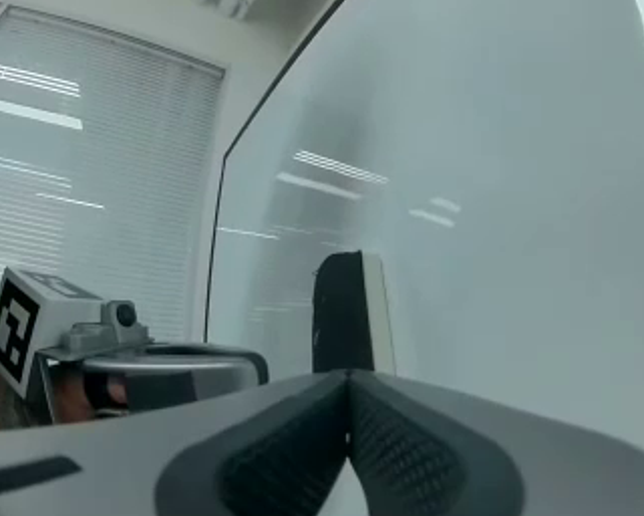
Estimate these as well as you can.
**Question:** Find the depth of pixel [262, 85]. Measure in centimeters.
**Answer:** About 140.1 centimeters from the camera.

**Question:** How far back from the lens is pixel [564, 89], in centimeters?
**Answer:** The camera is 12.4 centimeters from pixel [564, 89].

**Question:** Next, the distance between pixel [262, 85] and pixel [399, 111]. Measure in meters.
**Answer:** They're about 1.429 meters apart.

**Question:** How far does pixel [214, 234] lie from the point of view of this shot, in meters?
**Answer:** Maybe 0.849 meters.

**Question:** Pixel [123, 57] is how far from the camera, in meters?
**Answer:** That's 1.050 meters.

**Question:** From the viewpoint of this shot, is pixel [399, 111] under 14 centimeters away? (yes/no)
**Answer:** no

